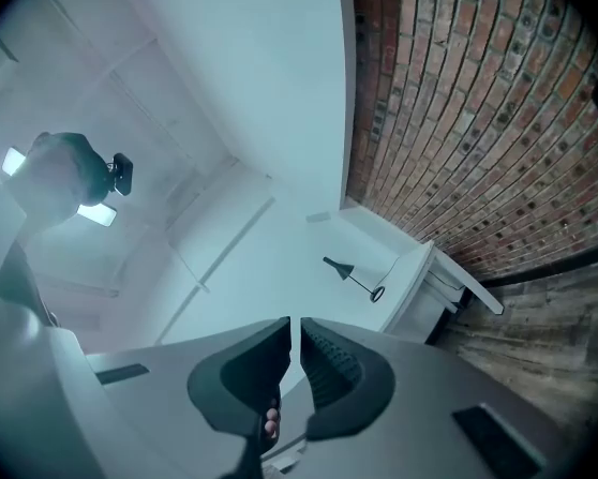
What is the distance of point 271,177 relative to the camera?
168.4cm

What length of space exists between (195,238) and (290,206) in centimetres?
113.4

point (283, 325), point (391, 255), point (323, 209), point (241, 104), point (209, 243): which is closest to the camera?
point (283, 325)

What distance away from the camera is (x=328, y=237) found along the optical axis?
142.9cm

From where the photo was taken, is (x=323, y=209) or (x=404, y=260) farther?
(x=323, y=209)

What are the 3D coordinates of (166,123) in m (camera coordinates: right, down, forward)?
(-1.243, -1.099, 1.069)

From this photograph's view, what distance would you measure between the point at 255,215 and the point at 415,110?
4.797ft

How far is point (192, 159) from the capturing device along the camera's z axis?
153.6 centimetres

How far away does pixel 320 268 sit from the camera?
135.1cm

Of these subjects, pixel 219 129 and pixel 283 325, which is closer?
pixel 283 325

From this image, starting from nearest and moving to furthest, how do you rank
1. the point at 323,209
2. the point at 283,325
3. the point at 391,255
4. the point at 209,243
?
the point at 283,325 < the point at 391,255 < the point at 323,209 < the point at 209,243

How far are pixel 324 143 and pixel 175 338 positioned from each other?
223.3 centimetres

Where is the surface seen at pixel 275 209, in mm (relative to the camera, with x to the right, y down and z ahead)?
(-233, -305, 1617)

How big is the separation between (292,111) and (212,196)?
145.4 centimetres

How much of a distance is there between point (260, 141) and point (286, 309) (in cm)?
139.7

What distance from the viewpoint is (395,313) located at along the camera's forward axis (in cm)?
67.2

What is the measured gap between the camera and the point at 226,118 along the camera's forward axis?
1.160 metres

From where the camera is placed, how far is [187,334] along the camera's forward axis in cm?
132.5

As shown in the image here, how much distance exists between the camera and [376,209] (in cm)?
119.5

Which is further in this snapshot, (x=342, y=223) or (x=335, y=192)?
(x=342, y=223)

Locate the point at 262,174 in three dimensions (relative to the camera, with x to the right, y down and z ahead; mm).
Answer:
(-418, -745, 1740)

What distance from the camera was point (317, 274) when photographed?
52.61 inches

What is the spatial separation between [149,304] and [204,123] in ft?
7.196
